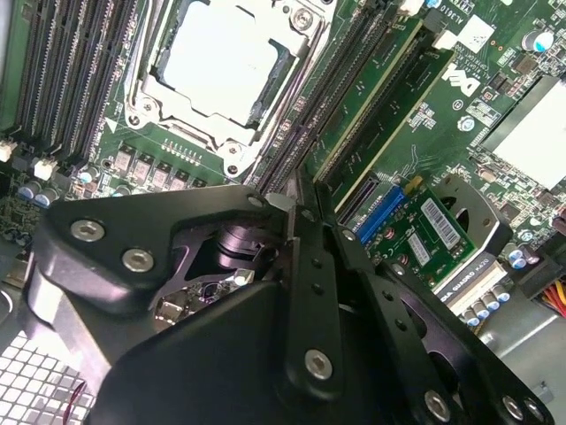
Seen from the camera, of pixel x=101, y=54 and pixel x=521, y=282 the further one is pixel x=521, y=282.
Between pixel x=297, y=287 and pixel x=145, y=157, the greater distance from the camera belongs to pixel x=145, y=157.
The camera sees pixel x=474, y=247 at a depth of 134 mm.
